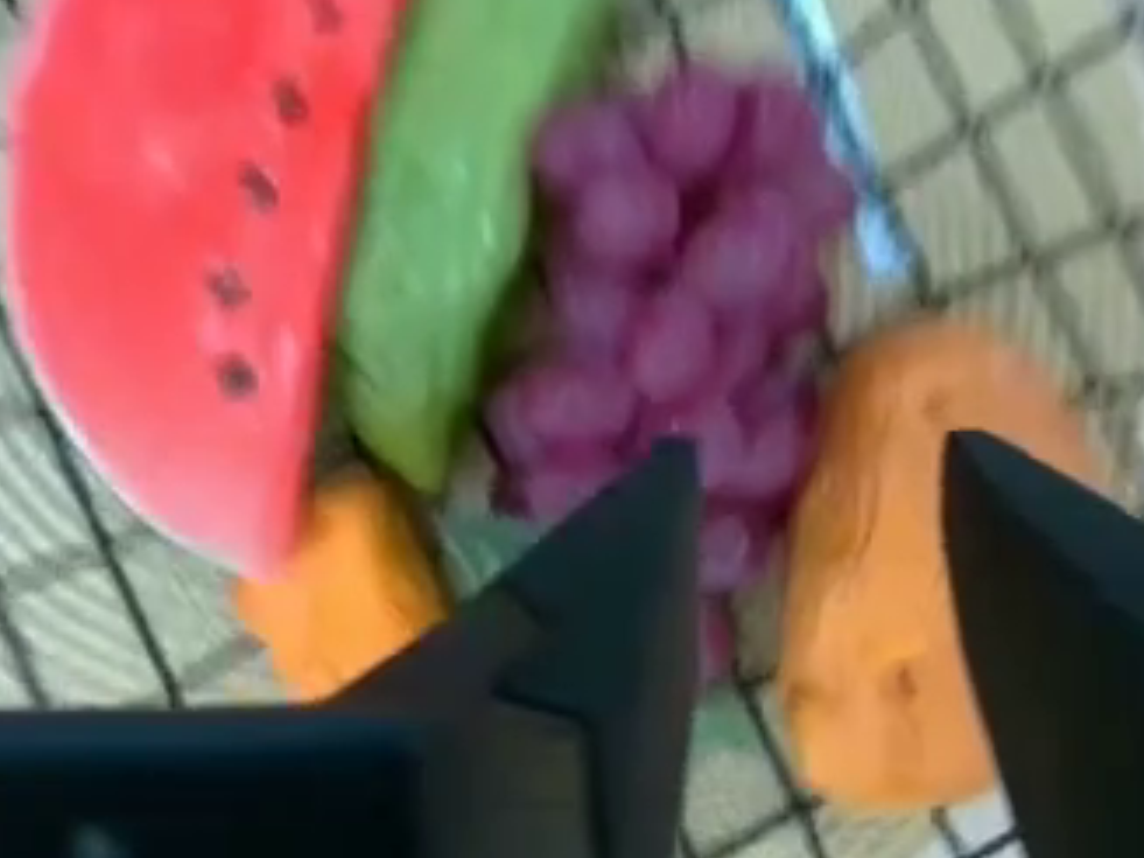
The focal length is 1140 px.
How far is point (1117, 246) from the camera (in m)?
0.263
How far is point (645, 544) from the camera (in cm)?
8.0
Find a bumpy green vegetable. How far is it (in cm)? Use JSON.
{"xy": [509, 15], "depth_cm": 21.1}
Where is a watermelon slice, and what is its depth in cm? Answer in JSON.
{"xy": [211, 29], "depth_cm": 19.9}
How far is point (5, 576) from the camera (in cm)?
23.7
